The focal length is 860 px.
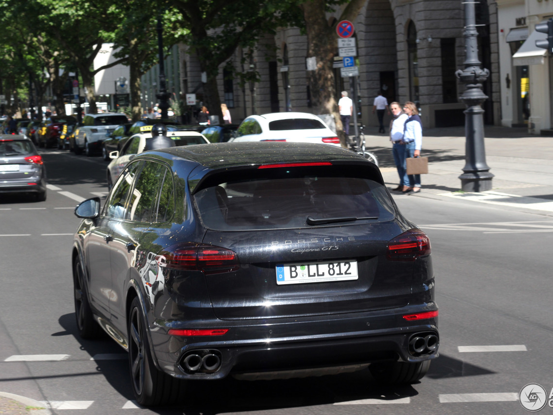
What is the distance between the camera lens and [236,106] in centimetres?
6260

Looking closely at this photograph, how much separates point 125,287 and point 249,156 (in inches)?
45.1

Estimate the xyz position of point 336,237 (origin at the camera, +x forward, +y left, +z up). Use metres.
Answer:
(4.74, -0.33, -0.16)

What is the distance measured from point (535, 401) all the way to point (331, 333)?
1.40 m

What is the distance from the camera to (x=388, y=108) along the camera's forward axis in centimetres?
4132

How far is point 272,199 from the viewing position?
4.90 meters

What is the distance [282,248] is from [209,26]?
30316 mm

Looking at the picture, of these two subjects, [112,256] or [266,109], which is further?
[266,109]

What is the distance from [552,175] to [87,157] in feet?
74.7

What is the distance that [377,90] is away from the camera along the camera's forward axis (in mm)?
42825

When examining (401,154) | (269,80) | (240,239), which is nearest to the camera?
(240,239)

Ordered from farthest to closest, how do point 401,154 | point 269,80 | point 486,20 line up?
1. point 269,80
2. point 486,20
3. point 401,154

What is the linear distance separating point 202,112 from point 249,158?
31142mm

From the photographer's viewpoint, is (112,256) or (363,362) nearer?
(363,362)

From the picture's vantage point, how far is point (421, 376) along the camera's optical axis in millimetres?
5434

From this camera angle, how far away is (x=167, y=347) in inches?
184

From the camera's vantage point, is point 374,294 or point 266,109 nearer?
point 374,294

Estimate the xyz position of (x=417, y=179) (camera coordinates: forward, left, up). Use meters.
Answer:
(17.83, -2.93, 0.58)

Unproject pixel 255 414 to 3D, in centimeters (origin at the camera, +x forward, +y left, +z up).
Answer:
(498, 12, -120)

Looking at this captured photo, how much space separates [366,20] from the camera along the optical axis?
139 feet

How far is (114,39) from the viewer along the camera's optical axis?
3928 centimetres

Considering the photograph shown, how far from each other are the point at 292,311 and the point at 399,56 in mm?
36498

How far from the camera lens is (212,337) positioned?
4568 mm
